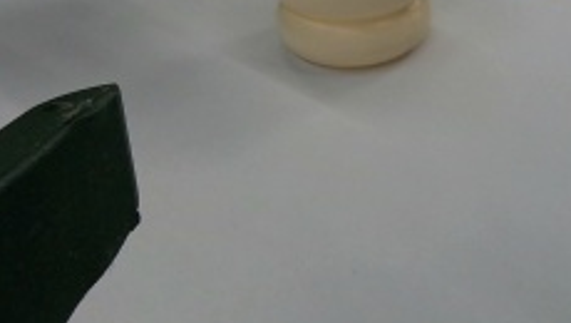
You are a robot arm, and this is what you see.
Prompt: Guess how far the spot at 100,132 is from the lens.
1: 2.0 cm 2: 8.5 cm 3: 4.1 cm
Response: 2

Prompt: Compare the depth of the spot at 172,244 and the spot at 31,239; which is closer to the camera?
1: the spot at 31,239 2: the spot at 172,244
Response: 1

Prompt: From the spot at 95,147, how far is the spot at 256,182?
1: 35.0 cm 2: 18.7 cm
Response: 2

Prompt: Which would the camera see as farther away: the spot at 95,147 or the spot at 256,182?
1: the spot at 256,182 2: the spot at 95,147
Response: 1

